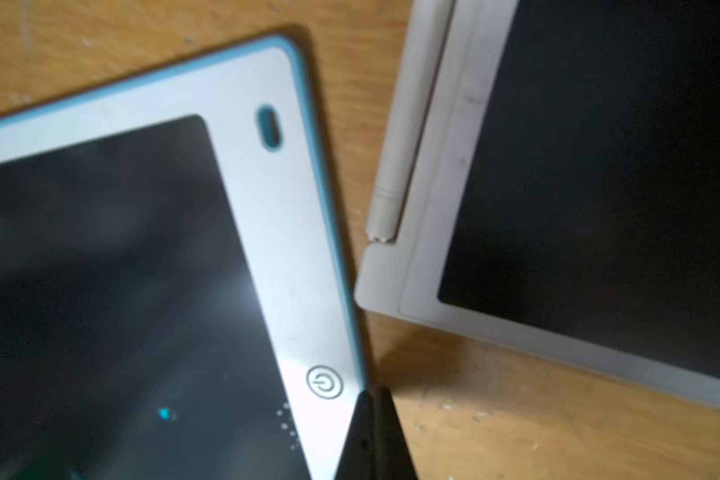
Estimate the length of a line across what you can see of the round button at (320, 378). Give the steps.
Actual span: about 1.3 cm
Opposite edges: (310, 368), (338, 396)
Span in pixels = sqrt((338 - 310)^2 + (396 - 368)^2) = 40 px
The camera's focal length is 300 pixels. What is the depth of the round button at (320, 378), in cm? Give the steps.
Depth = focal length * actual span / span in pixels = 300 * 1.3 / 40 = 9.8 cm
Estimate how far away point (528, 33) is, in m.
0.06
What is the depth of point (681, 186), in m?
0.06
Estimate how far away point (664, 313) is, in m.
0.07
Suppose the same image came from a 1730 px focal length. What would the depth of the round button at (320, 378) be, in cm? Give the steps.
Depth = focal length * actual span / span in pixels = 1730 * 1.3 / 40 = 56.2 cm
